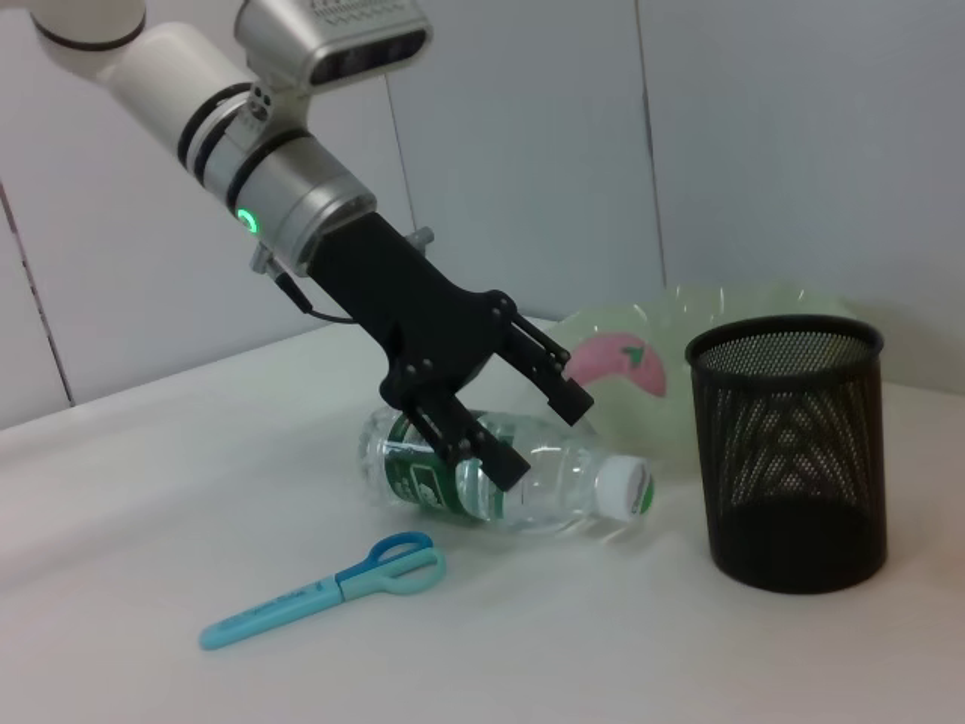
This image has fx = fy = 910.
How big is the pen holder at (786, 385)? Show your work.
True size ≈ 12.7 cm
Edge pixels: (784, 317), (788, 592)
Size in the image = √((788 - 784)² + (592 - 317)²) = 275 px
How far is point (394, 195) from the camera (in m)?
1.03
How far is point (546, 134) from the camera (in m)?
0.81
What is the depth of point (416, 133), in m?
0.98
